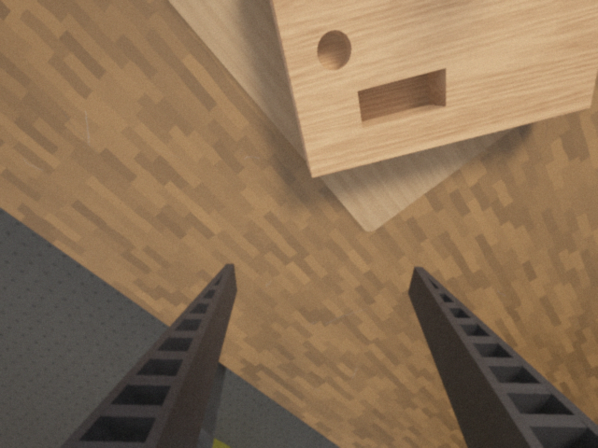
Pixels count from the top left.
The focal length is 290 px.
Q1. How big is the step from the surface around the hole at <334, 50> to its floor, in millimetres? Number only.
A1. 13

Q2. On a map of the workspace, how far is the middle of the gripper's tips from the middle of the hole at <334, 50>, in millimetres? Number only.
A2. 109

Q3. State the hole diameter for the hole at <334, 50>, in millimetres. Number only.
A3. 22

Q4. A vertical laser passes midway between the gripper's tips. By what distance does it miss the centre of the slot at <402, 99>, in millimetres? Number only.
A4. 103

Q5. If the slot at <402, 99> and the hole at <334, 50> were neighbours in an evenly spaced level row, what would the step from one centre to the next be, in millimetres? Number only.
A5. 56

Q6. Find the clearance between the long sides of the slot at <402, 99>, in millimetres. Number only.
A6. 24

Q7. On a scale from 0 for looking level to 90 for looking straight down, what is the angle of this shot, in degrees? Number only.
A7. 64

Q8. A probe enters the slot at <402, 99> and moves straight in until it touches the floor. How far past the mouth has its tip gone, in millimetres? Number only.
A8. 26

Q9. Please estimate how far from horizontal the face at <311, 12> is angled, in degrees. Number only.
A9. 0

